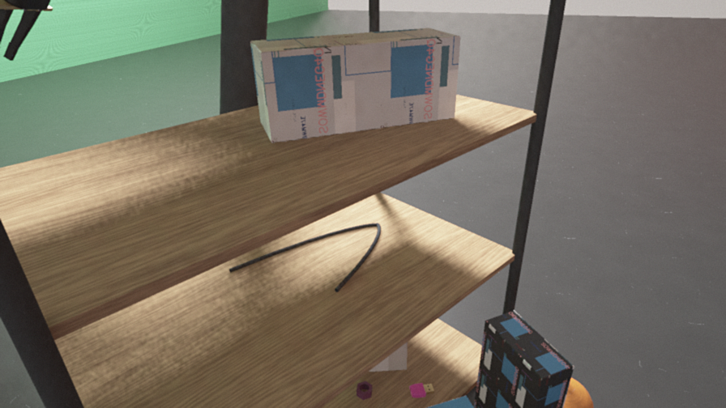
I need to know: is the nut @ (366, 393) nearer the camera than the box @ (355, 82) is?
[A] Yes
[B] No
[B] No
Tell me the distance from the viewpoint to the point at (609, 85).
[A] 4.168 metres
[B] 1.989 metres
[B] 1.989 metres
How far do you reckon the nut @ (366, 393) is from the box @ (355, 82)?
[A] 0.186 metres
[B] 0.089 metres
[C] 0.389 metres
[C] 0.389 metres
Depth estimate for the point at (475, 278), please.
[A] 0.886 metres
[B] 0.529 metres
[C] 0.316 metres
[B] 0.529 metres
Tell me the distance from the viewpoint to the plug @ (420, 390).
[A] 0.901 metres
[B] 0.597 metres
[B] 0.597 metres
